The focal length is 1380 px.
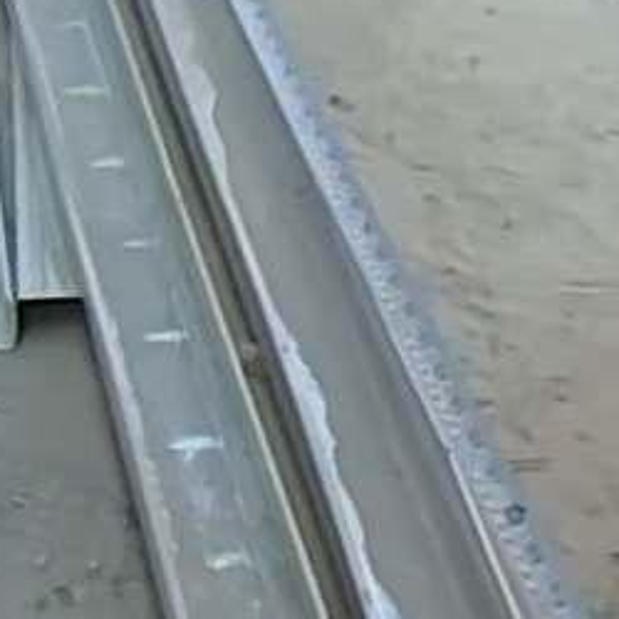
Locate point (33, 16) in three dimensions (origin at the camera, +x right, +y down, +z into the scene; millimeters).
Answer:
(-220, -231, 1126)

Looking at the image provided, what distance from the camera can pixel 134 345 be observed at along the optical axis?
0.877 metres

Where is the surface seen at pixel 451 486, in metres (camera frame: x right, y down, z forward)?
(0.084, 0.104, 0.805)

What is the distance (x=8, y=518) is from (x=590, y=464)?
359 millimetres

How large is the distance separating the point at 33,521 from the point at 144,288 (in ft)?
0.596

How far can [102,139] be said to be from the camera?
1037 mm

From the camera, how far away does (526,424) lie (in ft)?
2.861

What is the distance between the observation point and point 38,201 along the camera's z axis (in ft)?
3.236

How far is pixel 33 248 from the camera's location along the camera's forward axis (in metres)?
0.946

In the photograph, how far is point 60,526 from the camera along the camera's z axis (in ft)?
2.700

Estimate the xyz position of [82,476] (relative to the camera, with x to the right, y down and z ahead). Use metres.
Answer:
(-0.142, 0.104, 0.852)

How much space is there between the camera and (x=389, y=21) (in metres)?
1.221

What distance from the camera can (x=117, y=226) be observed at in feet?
3.174

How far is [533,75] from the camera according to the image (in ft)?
3.826
